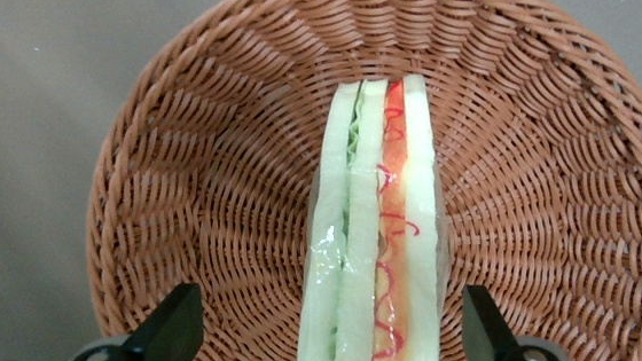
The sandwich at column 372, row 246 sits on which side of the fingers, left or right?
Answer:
right
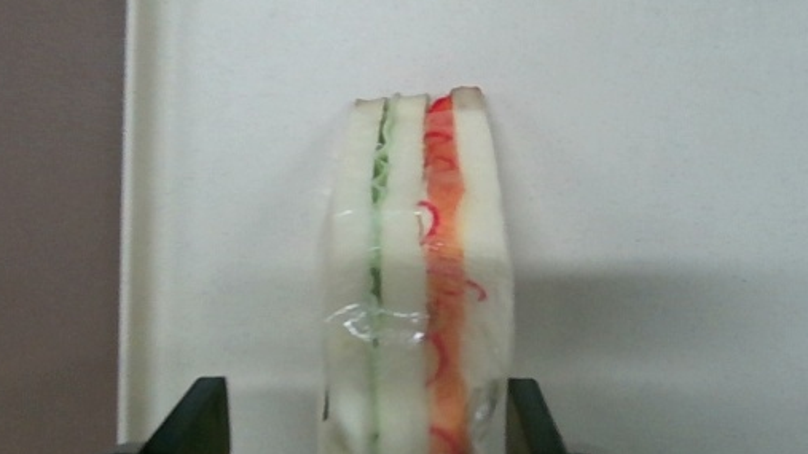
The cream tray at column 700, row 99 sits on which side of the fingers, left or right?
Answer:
right
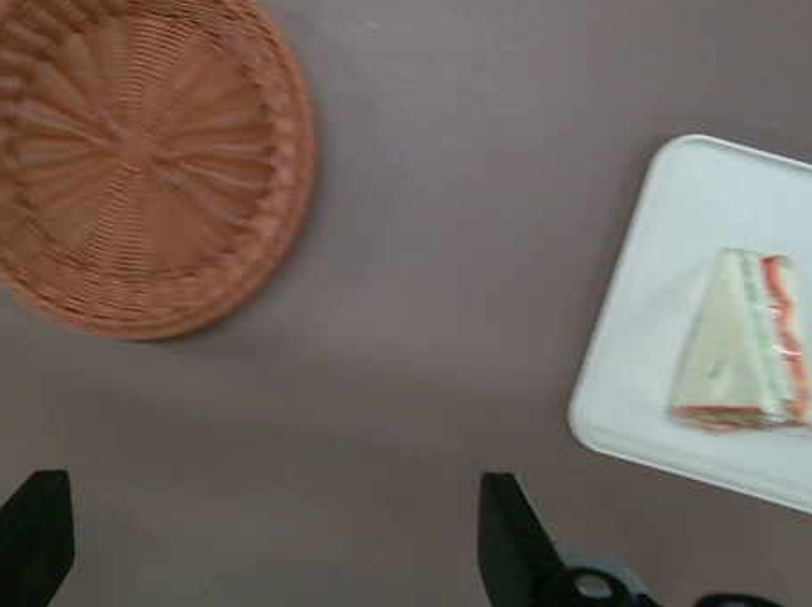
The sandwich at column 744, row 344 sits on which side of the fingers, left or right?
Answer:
right
